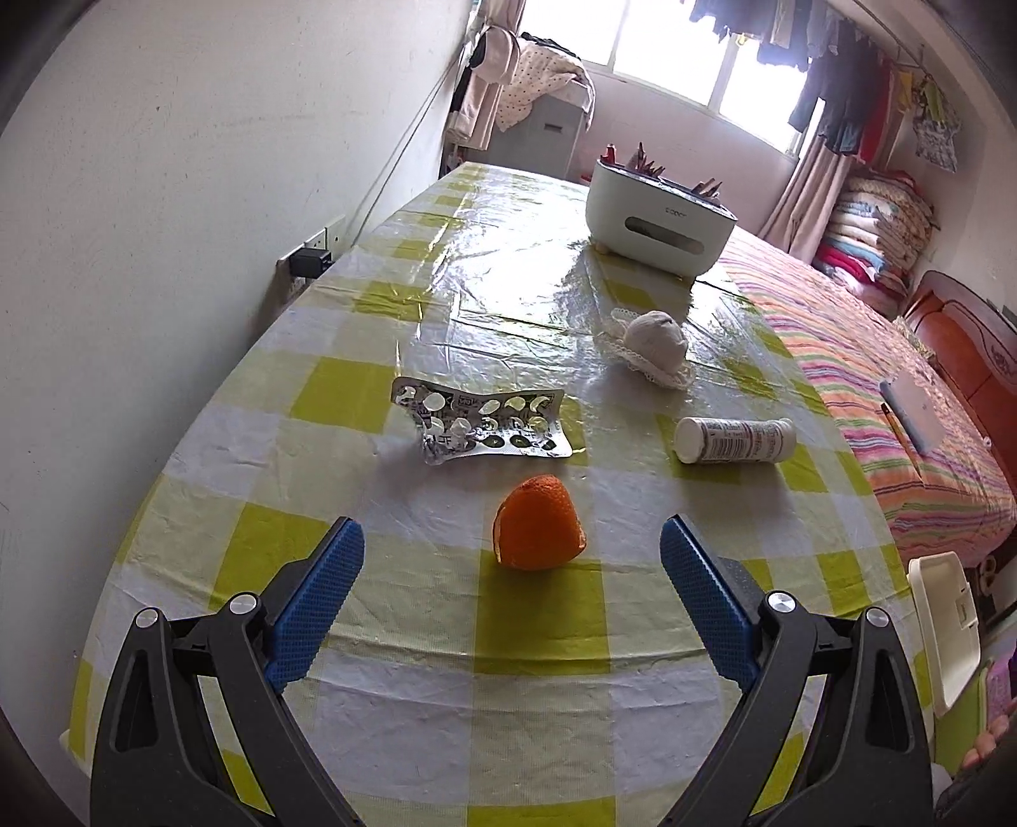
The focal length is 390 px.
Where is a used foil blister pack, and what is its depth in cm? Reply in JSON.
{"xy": [487, 427], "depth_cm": 21.3}
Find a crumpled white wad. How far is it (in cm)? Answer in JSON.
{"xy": [655, 347], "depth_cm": 26.8}
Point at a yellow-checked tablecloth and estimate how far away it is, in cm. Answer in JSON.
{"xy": [445, 700], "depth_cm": 11.6}
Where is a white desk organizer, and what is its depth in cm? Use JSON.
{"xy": [658, 214], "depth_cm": 41.6}
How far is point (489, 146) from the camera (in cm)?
164.6
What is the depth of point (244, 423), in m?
0.180
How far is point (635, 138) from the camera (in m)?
1.998
